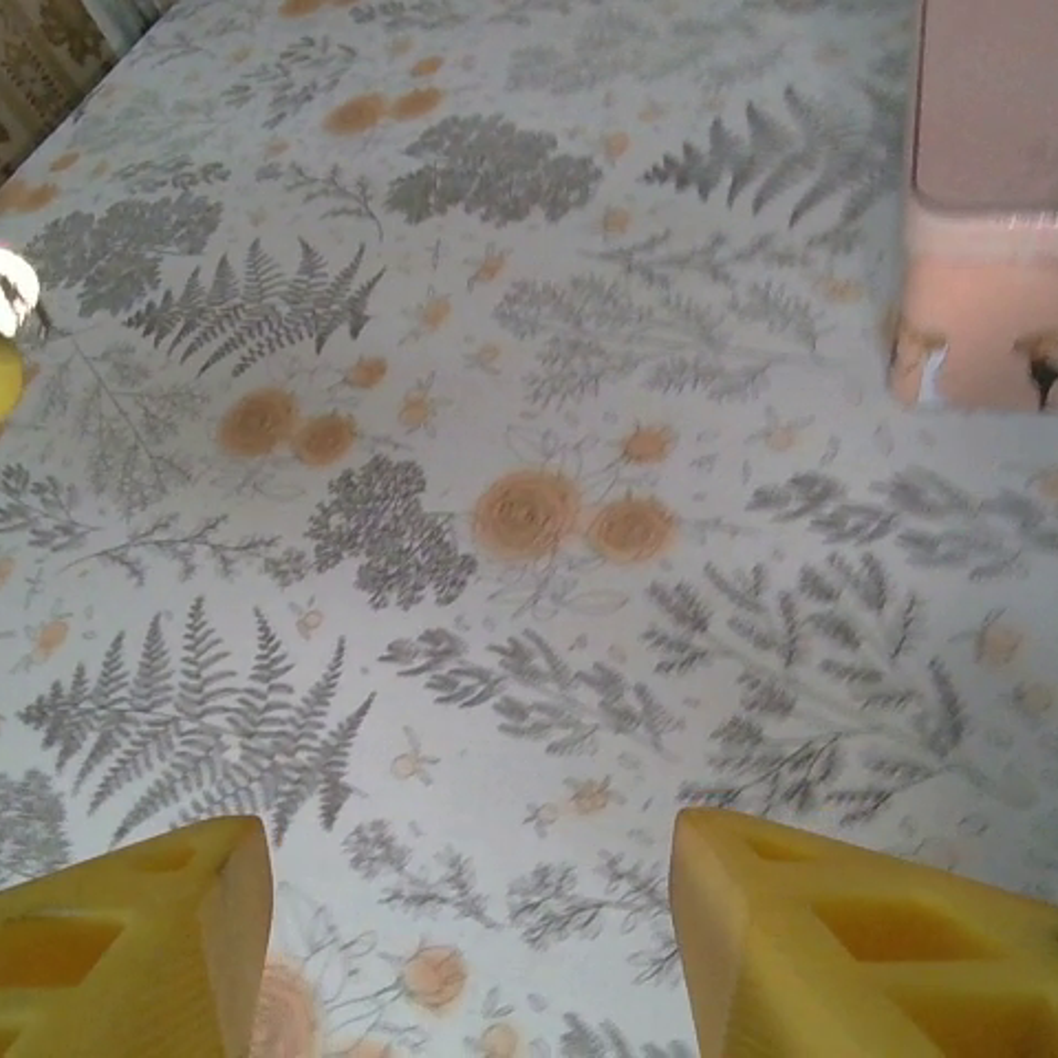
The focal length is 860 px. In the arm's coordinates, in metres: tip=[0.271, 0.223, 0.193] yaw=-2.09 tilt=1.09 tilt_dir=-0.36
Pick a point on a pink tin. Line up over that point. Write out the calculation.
Pink tin: at (1030, 303)
Going straight down, the gripper lands at: (662, 1025)
Error right in the image ~ 0.142 m
Error up in the image ~ 0.175 m
Image right, in the arm's axes = (cos(yaw), sin(yaw)) = (cos(-2.09), sin(-2.09)) = (-0.496, -0.868)
Image up, in the arm's axes = (-sin(yaw), cos(yaw)) = (0.868, -0.496)
Move = error right * image right + error up * image up = 0.142 * (-0.496, -0.868) + 0.175 * (0.868, -0.496) = (0.081, -0.210) m
Target = tip + move = (0.271, 0.223) + (0.081, -0.210) = (0.352, 0.013) m
Distance to move = sqrt(0.081**2 + (-0.210)**2) = 0.225 m
Already lined up (within 0.02 m)? 0.225 >= 0.02, so no
